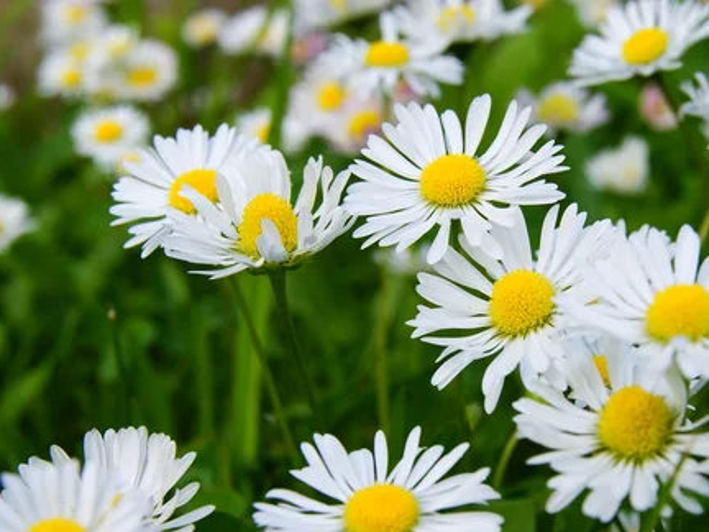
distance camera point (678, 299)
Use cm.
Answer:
Roughly 15.8 cm from the viewpoint.
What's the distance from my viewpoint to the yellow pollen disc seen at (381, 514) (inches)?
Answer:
Roughly 6.2 in.
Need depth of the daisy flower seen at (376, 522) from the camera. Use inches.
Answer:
6.2 in, roughly.
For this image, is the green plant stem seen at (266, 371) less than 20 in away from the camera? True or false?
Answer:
True.
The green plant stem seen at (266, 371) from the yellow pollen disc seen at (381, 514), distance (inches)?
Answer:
~1.8 in
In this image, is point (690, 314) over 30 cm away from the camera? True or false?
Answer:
False.
